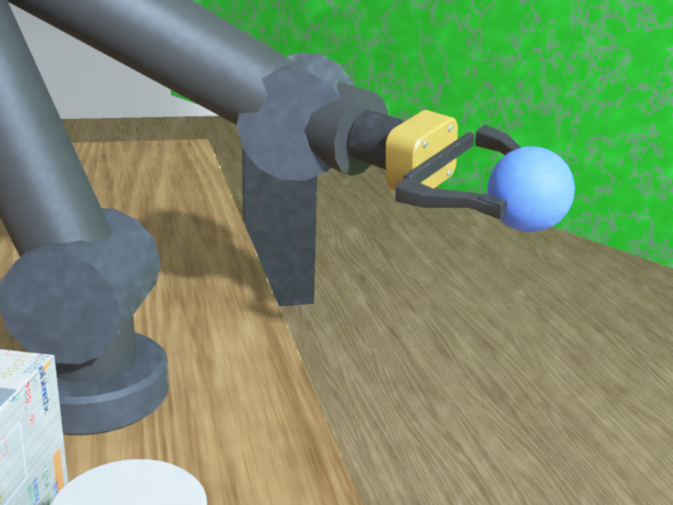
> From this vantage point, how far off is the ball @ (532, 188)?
Approx. 0.558 m.
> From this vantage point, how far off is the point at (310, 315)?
Approx. 2.280 m.
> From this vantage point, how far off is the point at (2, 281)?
Approx. 0.598 m.
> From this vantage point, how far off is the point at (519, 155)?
Approx. 0.572 m.
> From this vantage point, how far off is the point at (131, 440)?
Approx. 0.631 m.
